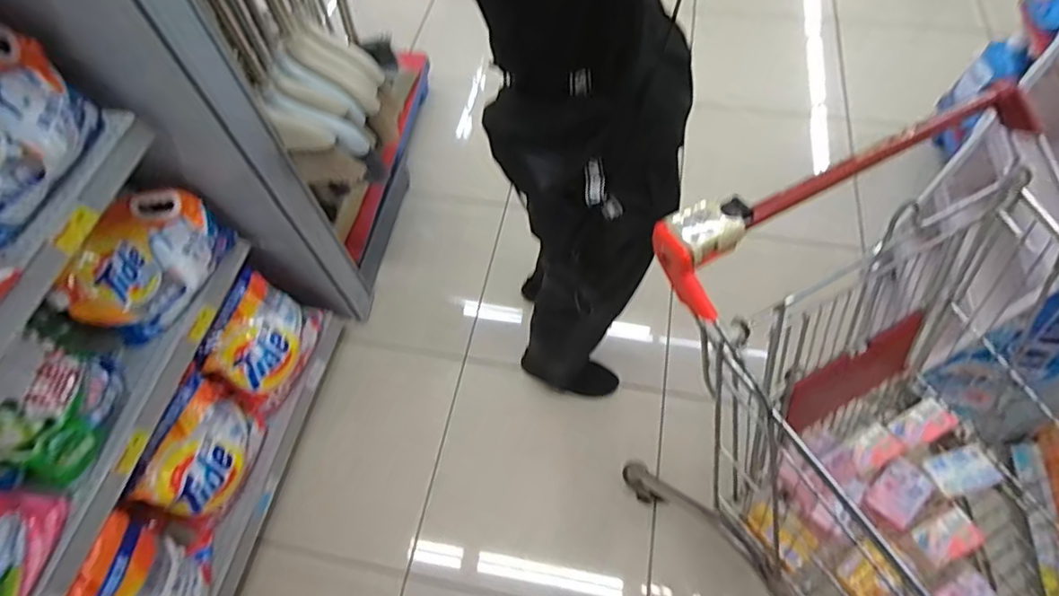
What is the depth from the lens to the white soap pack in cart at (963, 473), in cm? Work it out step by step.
Opposite edges: (922, 463), (1003, 479)
Real span across the line of sight ≈ 14.0 cm
Span in pixels = √((1003 - 922)² + (479 - 463)²) = 83 px
Focal length ≈ 540 px
Distance from the camera = focal length · real span / span in pixels = 540 · 14.0 / 83 = 91.1 cm
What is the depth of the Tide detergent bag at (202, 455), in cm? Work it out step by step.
Opposite edges: (222, 385), (157, 510)
Real span across the line of sight ≈ 33.0 cm
Span in pixels = √((222 - 157)² + (510 - 385)²) = 141 px
Distance from the camera = focal length · real span / span in pixels = 540 · 33.0 / 141 = 126.4 cm
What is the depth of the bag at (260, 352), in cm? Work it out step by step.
Opposite edges: (318, 309), (252, 416)
Real span across the line of sight ≈ 32.6 cm
Span in pixels = √((318 - 252)² + (416 - 309)²) = 126 px
Distance from the camera = focal length · real span / span in pixels = 540 · 32.6 / 126 = 139.7 cm
